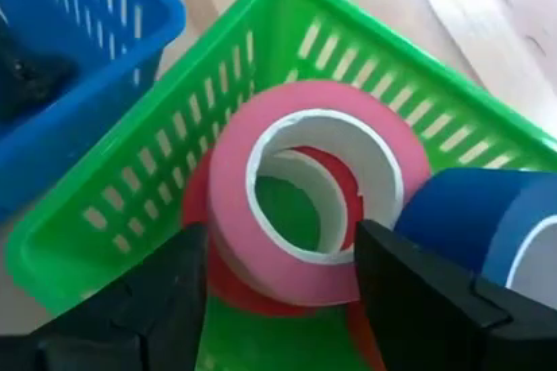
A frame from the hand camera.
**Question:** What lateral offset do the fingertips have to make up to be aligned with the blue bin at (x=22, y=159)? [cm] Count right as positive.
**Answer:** -6.8

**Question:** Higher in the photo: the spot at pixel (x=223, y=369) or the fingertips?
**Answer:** the fingertips

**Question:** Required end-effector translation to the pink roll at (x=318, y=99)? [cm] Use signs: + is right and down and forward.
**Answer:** [0.8, -3.2, 2.3]

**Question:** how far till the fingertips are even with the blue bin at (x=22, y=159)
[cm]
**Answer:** 0.9

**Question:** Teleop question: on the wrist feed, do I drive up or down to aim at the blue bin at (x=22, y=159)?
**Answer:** up

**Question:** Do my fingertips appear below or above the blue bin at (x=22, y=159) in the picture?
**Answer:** below

